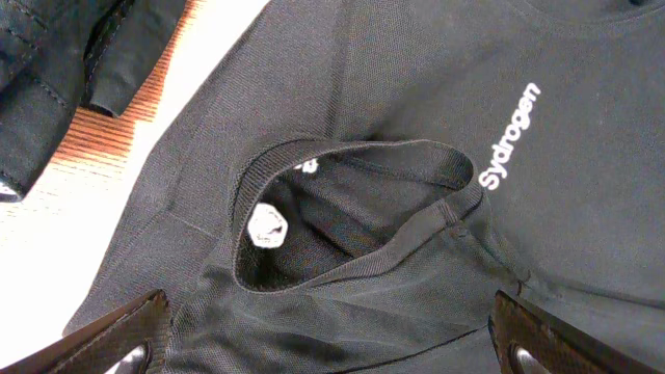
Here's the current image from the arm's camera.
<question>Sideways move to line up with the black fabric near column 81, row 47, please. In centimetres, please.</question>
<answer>Estimate: 9.8 centimetres left.</answer>
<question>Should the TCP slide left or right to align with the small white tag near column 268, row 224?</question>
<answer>Easy: left.</answer>
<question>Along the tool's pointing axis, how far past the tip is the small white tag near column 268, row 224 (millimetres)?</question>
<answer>Estimated 45 millimetres.</answer>
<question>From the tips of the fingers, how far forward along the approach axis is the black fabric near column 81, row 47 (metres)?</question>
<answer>0.071 metres more.</answer>
